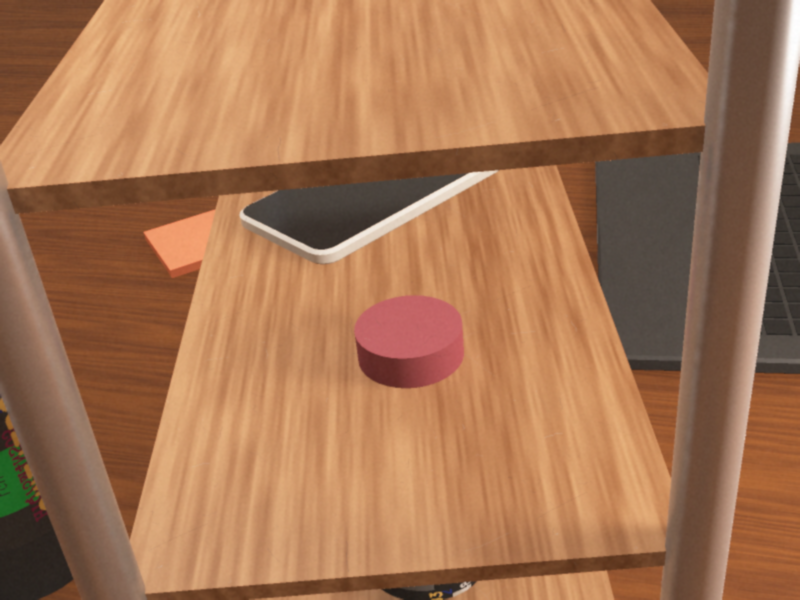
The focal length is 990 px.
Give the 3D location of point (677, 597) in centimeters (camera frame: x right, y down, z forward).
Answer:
(9.1, 9.7, 32.4)

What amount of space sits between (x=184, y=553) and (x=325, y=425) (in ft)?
0.250

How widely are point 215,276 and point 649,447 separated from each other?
9.08 inches

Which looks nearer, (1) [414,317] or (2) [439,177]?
(1) [414,317]

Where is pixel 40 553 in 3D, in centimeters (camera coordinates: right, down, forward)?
(-18.7, 13.2, 51.7)

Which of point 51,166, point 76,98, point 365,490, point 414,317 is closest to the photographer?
point 51,166

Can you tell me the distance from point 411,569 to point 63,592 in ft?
0.938

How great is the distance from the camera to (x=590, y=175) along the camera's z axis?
0.878 meters

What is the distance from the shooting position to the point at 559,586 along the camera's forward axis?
49.9cm

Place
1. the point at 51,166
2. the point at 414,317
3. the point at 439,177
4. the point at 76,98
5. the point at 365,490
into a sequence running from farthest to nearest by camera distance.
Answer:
the point at 439,177
the point at 414,317
the point at 365,490
the point at 76,98
the point at 51,166

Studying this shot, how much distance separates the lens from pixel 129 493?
592 mm

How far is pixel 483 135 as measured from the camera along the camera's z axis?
0.245 metres

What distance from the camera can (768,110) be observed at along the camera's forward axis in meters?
0.227

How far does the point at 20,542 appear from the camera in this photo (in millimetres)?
507

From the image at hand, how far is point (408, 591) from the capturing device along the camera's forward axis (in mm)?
488

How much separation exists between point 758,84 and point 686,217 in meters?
0.575

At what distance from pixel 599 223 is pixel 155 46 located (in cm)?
51.9

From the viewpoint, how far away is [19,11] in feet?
4.782

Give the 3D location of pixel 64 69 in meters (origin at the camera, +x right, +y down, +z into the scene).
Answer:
(-0.105, -0.072, 0.312)

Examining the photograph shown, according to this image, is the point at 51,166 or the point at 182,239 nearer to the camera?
the point at 51,166

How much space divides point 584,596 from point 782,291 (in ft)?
0.988

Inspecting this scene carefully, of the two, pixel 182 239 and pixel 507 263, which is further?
pixel 182 239

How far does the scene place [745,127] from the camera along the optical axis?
9.06 inches
